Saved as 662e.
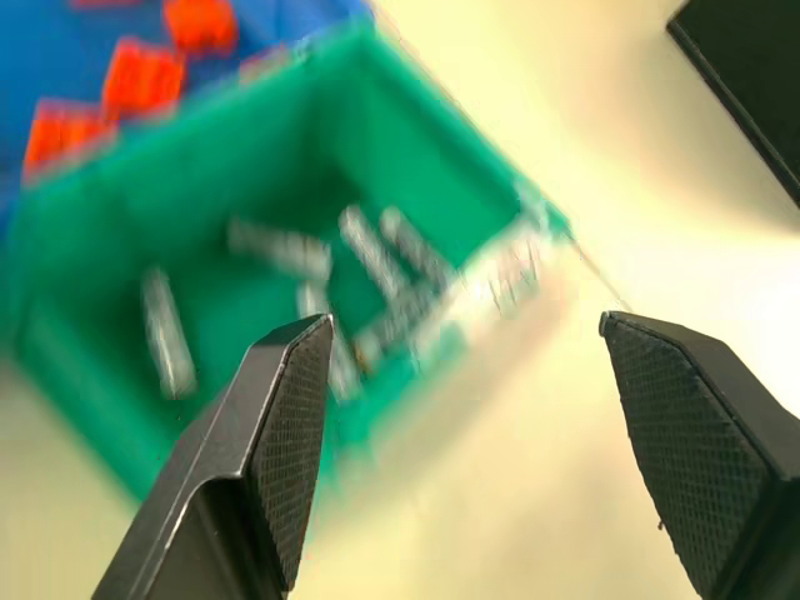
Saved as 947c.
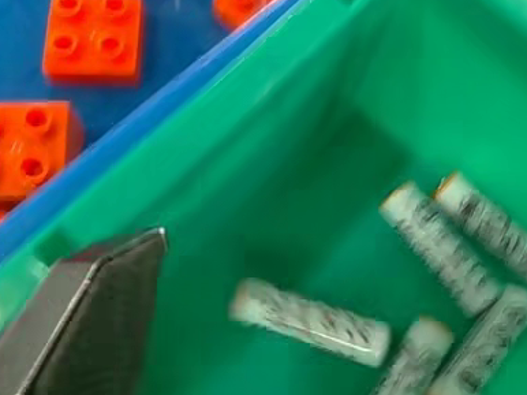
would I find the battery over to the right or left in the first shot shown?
left
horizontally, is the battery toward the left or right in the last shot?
right
